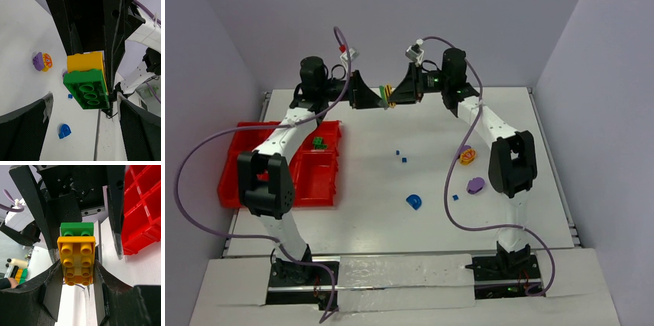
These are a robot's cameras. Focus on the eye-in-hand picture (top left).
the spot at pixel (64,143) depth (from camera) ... 440 millimeters
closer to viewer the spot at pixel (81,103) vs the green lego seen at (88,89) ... the green lego seen at (88,89)
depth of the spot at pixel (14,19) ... 511 millimeters
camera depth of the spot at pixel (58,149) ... 418 millimeters
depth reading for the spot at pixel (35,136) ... 106 millimeters
